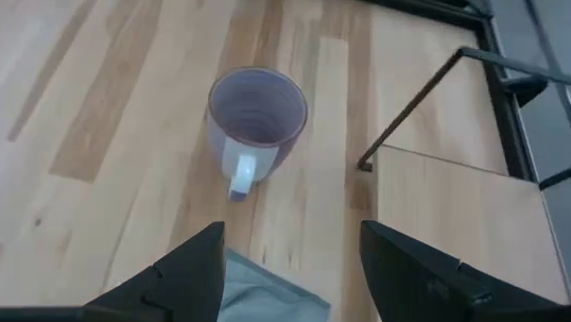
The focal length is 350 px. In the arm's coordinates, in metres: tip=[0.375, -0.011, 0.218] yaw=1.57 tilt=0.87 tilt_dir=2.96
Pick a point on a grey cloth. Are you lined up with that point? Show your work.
Grey cloth: pixel (261, 320)
Spot straight below the gripper: (219, 314)
Offset right in the picture ≈ 0.033 m
Offset up in the picture ≈ -0.007 m
Picture right, in the arm's axes = (cos(yaw), sin(yaw)) = (cos(1.57), sin(1.57)) = (0.001, 1.000)
Picture up, in the arm's axes = (-sin(yaw), cos(yaw)) = (-1.000, 0.001)
Move = offset right * picture right + offset up * picture up = 0.033 * (0.001, 1.000) + (-0.007) * (-1.000, 0.001) = (0.007, 0.033) m
New position = tip + move = (0.375, -0.011) + (0.007, 0.033) = (0.382, 0.022) m
Distance to move = sqrt(0.007^2 + 0.033^2) = 0.034 m
Lined up (within 0.02 m)? 0.034 >= 0.02, so no
